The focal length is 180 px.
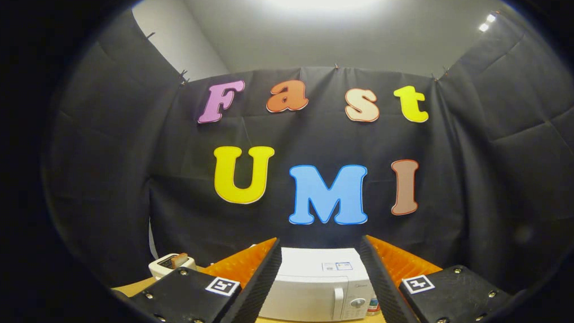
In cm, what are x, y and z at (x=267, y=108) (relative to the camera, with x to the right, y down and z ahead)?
(-10.8, -31.1, 91.7)

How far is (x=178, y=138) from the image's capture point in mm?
900

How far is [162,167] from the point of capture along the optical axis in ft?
2.769

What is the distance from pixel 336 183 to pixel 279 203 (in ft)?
0.854

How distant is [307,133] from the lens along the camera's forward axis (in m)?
0.830

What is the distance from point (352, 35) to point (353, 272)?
237.2 cm

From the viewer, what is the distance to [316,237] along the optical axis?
695mm

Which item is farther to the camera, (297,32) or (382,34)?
(297,32)

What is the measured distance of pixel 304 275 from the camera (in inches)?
15.27

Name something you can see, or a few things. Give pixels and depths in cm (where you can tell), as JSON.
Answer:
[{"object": "white microwave", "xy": [316, 288], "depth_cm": 32.4}, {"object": "white toaster", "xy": [172, 263]}]

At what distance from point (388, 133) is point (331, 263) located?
0.702 metres

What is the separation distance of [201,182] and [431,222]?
1120mm

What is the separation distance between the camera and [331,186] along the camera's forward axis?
73.9 centimetres

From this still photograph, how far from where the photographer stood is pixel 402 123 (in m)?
0.785

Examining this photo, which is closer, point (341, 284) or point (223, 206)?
point (341, 284)

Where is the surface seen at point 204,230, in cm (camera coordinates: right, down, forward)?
(-40.9, 36.2, 76.3)

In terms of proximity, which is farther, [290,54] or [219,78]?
[290,54]

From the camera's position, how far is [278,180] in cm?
78.8
